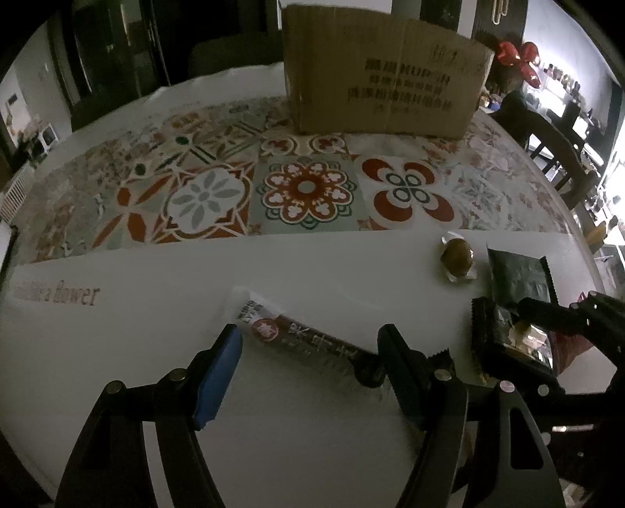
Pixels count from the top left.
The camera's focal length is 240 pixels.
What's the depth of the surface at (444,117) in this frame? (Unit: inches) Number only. 8.5
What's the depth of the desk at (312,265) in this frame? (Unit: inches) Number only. 6.1
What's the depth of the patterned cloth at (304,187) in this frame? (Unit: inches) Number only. 7.5
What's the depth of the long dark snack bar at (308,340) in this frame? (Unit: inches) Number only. 4.6
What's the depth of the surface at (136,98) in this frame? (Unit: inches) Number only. 17.8
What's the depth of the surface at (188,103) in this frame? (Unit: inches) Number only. 13.1
